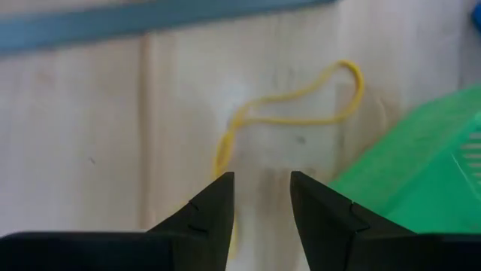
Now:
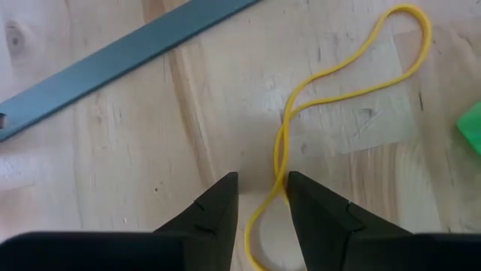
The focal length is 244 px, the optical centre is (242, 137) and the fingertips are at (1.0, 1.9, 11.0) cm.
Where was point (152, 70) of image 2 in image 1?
[121, 45]
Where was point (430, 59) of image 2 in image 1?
[356, 112]
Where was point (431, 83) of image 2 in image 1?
[352, 130]
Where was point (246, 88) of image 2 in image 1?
[205, 90]
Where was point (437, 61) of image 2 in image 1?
[360, 114]
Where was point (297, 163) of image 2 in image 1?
[234, 167]
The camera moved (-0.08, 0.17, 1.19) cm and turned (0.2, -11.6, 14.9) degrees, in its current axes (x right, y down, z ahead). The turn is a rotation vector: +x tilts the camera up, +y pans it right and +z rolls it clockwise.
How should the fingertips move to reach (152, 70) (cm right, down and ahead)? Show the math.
Same point in image 1: (121, 45)
Lens distortion: small
Corrected for the turn = (121, 45) rotated by (-0.2, 11.6, -14.9) degrees = (160, 79)
Disparity in y = 79 - 70 = 9 px, too small to triangulate
Estimated depth ≈ 11.0 cm
Right of the camera = (x - centre x) · depth / focal length = (152 - 242) · 11.0 / 244 = -4.1 cm
Down from the camera = (y - centre y) · depth / focal length = (70 - 137) · 11.0 / 244 = -3.0 cm
Offset = (right, down, depth) - fingertips = (-4.1, -3.0, 11.0) - (1.0, 1.9, 11.0) = (-5.1, -4.9, 0.0) cm
Would closing now pinch that exact spot? no
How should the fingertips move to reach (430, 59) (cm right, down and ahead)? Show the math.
Same point in image 1: (356, 112)
Lens distortion: small, but there's too little parallax to triangulate reliably
Estimated depth ≈ 11.1 cm
Right of the camera ≈ 8.7 cm
Down from the camera ≈ -3.6 cm
Offset = (right, down, depth) - fingertips = (8.7, -3.6, 11.1) - (1.0, 1.9, 11.0) = (7.7, -5.5, 0.1) cm
Would closing now pinch that exact spot? no
